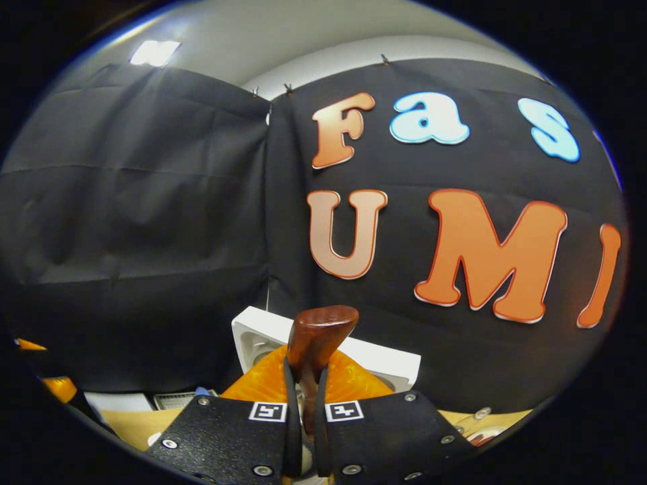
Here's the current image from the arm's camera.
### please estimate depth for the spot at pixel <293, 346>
9.3 cm.

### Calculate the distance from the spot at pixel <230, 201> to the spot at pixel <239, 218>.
8.8 cm.

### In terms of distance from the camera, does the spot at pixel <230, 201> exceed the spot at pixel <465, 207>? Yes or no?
Yes.

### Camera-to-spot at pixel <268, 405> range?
5.9 cm.

